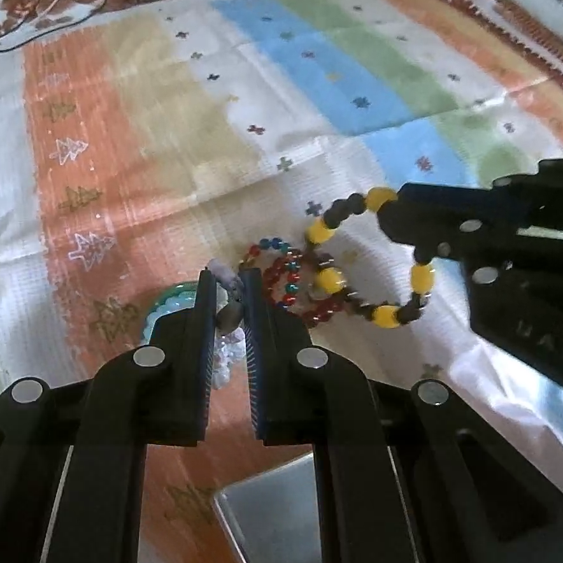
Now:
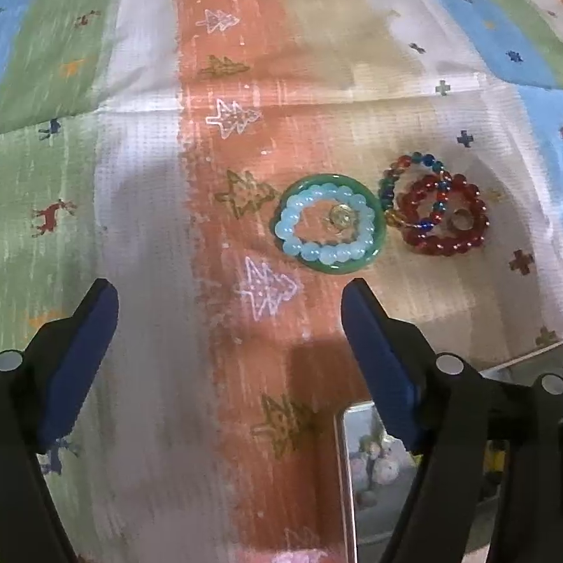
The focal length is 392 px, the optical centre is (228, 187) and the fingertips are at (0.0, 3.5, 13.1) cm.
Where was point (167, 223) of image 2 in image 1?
[54, 359]
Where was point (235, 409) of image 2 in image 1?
[147, 503]
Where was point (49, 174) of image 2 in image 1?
out of view
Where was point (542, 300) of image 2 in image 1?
[419, 341]
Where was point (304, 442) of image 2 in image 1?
[216, 517]
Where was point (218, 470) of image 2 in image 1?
[149, 553]
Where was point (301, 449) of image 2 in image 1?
[216, 523]
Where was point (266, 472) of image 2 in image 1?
[190, 547]
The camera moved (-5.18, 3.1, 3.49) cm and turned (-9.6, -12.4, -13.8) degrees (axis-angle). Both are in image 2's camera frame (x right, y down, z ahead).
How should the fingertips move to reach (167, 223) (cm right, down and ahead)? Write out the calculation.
Same point in image 1: (54, 359)
Lens distortion: too large to triangulate
Depth ≈ 25.1 cm
Right of the camera = (x − centre x) × depth / focal length = (167 − 228) × 25.1 / 392 = -3.9 cm
Down from the camera = (y − centre y) × depth / focal length = (223 − 187) × 25.1 / 392 = 2.3 cm
Offset = (right, down, depth) − fingertips = (-3.9, 2.3, 25.1) − (0.0, 3.5, 13.1) = (-3.9, -1.2, 12.0) cm
Between the fingers? no
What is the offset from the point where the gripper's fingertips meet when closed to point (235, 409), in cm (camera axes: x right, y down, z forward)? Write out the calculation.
Same point in image 1: (147, 503)
Lens distortion: too large to triangulate
Depth ≈ 18.8 cm
Right of the camera ≈ 0.4 cm
Down from the camera ≈ 12.0 cm
Offset = (right, down, depth) − fingertips = (0.4, 12.0, 18.8) − (0.0, 3.5, 13.1) = (0.4, 8.5, 5.7) cm
Between the fingers? no
